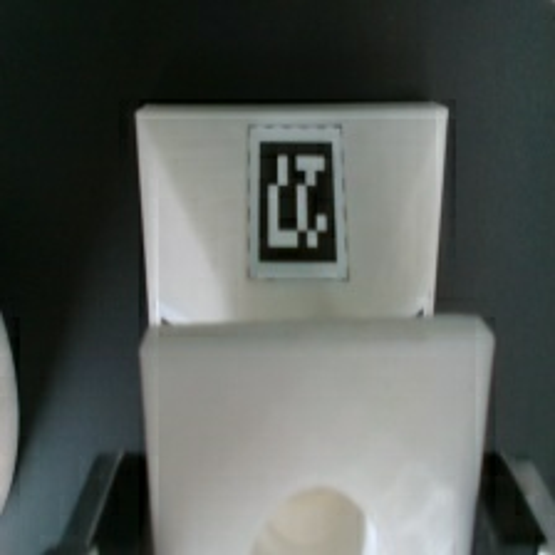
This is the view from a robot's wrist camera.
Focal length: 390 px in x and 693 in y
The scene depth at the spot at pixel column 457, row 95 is 12.0 cm.
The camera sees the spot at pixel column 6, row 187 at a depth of 11.9 cm.
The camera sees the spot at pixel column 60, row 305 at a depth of 12.7 cm.
